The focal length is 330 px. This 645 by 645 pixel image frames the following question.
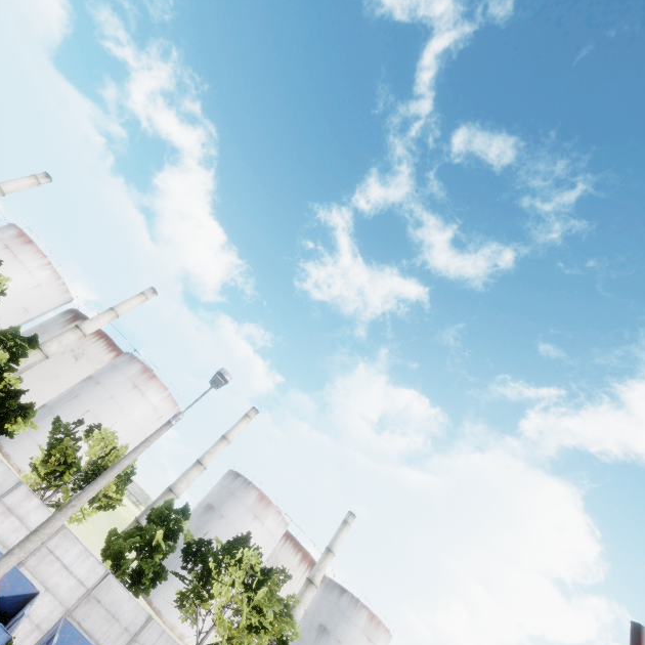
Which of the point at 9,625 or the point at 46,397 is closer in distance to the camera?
the point at 9,625

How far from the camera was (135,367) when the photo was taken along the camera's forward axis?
46.7m

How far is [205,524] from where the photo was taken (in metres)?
45.0

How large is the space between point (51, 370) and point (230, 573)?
241ft

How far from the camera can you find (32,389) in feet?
226

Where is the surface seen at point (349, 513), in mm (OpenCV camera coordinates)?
(4488, 32058, 54679)

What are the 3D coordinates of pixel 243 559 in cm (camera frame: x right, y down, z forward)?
(-505, 1507, 2072)

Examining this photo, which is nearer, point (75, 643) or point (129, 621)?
point (75, 643)

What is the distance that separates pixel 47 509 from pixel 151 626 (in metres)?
7.54

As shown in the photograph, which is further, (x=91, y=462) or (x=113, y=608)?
(x=91, y=462)

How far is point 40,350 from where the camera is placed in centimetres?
4122

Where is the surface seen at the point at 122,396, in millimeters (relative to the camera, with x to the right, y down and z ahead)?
(-26962, 10059, 44072)

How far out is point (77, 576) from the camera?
1534cm

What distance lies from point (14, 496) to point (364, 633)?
177 ft

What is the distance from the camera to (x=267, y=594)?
2094 centimetres

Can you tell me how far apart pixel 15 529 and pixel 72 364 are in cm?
7240

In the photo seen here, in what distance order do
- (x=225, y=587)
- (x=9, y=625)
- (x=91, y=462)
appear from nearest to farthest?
(x=9, y=625)
(x=91, y=462)
(x=225, y=587)

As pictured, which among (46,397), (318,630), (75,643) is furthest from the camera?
(46,397)

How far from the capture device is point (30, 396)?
68.2 meters

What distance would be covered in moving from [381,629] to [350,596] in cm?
600

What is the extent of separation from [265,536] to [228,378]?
47.1 meters

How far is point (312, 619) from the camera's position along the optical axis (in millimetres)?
50095

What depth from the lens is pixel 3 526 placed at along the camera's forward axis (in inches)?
583
